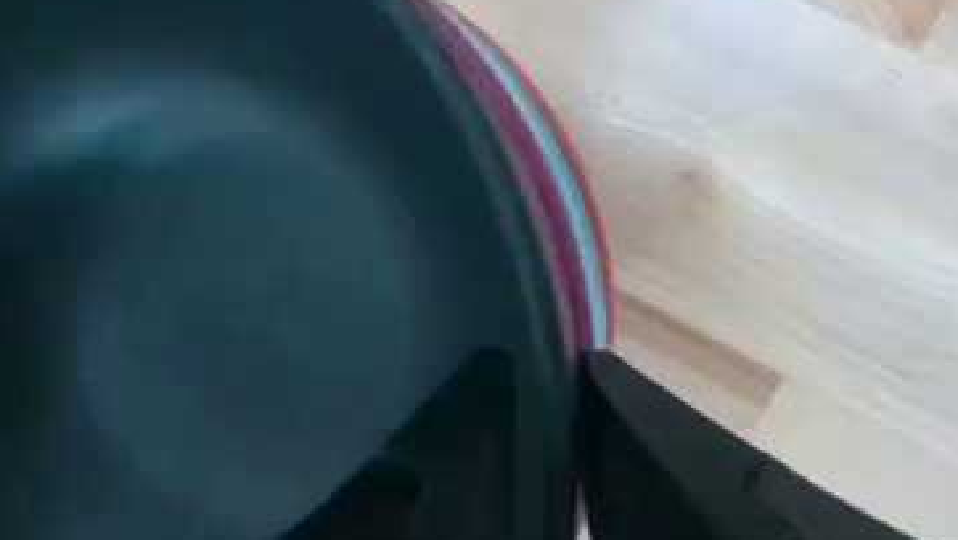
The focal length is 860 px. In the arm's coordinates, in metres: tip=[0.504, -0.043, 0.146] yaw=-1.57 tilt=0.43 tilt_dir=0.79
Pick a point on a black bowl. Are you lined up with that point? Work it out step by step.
Black bowl: pixel (72, 242)
Going straight down, the gripper lands at: (653, 284)
Offset right in the image: about -0.097 m
Offset up in the image: about 0.016 m
Image right, in the arm's axes = (cos(yaw), sin(yaw)) = (cos(-1.57), sin(-1.57)) = (0.001, -1.000)
Image up, in the arm's axes = (-sin(yaw), cos(yaw)) = (1.000, 0.001)
Move = offset right * image right + offset up * image up = -0.097 * (0.001, -1.000) + 0.016 * (1.000, 0.001) = (0.016, 0.097) m
Goal = tip + move = (0.504, -0.043) + (0.016, 0.097) = (0.520, 0.054) m
Distance to move = sqrt(0.016^2 + 0.097^2) = 0.098 m
Lined up (within 0.02 m)? 0.098 >= 0.02, so no
